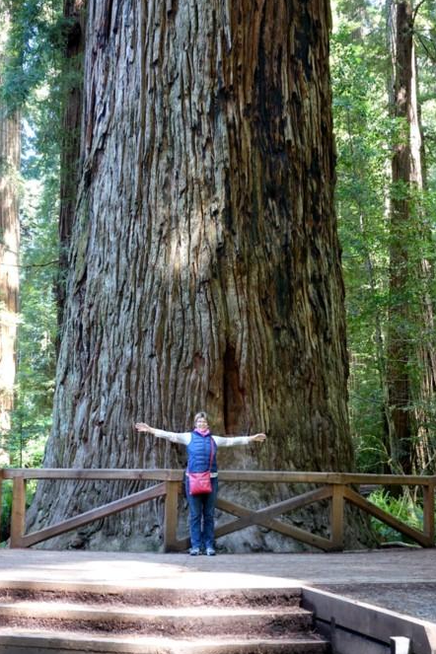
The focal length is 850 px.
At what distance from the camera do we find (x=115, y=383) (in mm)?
9555

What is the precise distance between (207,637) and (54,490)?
4755mm

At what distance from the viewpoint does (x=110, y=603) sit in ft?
18.6

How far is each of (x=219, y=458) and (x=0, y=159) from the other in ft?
42.9

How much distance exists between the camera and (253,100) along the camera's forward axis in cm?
985

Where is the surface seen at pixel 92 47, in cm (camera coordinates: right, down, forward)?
(-163, -361, 1095)

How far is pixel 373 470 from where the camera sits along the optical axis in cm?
1965

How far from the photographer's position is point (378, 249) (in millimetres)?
17404

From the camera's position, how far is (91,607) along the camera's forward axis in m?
5.59

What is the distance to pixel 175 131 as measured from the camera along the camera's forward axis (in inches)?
386

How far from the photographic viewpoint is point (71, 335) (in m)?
10.3

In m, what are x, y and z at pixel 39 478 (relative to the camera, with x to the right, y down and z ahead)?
(-1.87, 1.59, 8.88)

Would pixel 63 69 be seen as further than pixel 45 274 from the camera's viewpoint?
No

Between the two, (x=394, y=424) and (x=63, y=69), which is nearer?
(x=63, y=69)

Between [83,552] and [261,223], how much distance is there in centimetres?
411

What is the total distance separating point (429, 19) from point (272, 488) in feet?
63.1

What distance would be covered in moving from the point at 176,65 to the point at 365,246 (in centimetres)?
786

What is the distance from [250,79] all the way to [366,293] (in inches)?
317

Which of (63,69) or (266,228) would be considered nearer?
(266,228)

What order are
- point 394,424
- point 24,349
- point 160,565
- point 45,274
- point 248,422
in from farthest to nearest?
1. point 24,349
2. point 45,274
3. point 394,424
4. point 248,422
5. point 160,565

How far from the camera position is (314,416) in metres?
9.71

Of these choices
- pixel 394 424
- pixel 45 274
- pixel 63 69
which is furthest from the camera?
pixel 45 274

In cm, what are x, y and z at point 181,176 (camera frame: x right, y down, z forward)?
(-42, -173, 970)
